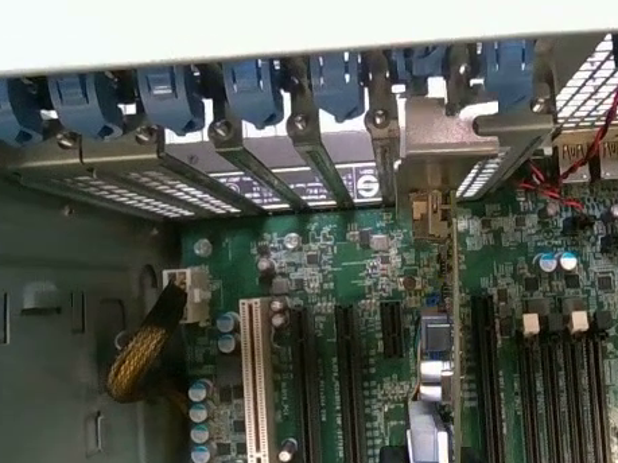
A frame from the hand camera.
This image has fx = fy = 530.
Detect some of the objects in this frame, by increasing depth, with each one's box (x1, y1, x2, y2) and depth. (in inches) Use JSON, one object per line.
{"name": "blue plastic clip", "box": [483, 40, 535, 112], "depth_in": 4.8}
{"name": "blue plastic clip", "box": [48, 73, 124, 140], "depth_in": 4.9}
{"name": "blue plastic clip", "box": [222, 59, 284, 129], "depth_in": 4.9}
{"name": "blue plastic clip", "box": [137, 66, 205, 136], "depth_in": 4.9}
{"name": "blue plastic clip", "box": [310, 52, 365, 122], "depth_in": 4.9}
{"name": "blue plastic clip", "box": [392, 47, 447, 82], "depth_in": 4.9}
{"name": "black memory slot", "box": [380, 301, 404, 359], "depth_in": 9.4}

